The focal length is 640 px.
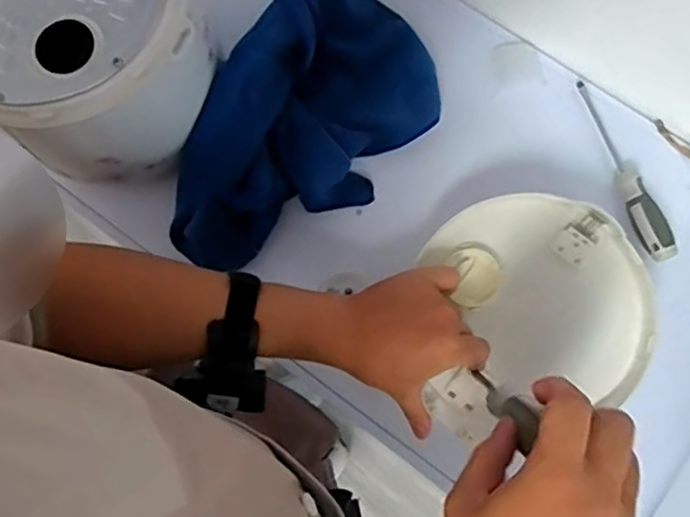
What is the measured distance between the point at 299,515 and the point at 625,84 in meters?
0.511

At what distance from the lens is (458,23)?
665 millimetres

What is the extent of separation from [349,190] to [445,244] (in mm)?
108

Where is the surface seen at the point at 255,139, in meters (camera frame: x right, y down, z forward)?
(-0.080, -0.107, 0.568)

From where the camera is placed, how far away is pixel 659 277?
589 millimetres

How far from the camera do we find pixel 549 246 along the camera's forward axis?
55.3 centimetres

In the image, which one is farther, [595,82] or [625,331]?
[595,82]

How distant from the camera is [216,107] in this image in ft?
1.816

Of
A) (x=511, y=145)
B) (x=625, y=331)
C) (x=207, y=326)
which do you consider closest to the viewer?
(x=207, y=326)

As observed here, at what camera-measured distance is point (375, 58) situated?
0.601 m

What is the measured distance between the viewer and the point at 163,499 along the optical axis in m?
0.290

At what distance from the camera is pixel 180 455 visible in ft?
1.059

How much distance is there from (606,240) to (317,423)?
321mm

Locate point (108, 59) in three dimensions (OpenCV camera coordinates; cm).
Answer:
(-16.4, -13.8, 43.6)

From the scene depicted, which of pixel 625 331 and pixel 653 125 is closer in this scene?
pixel 625 331

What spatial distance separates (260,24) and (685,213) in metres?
0.427

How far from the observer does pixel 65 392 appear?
29.4 cm

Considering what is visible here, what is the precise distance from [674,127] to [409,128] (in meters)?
0.257

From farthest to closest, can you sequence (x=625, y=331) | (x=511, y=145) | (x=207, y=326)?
1. (x=511, y=145)
2. (x=625, y=331)
3. (x=207, y=326)

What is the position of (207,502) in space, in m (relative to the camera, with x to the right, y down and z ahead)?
(-0.068, 0.121, 0.316)

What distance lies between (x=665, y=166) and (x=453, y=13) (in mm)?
265

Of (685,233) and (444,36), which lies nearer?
(685,233)

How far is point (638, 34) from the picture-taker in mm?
604
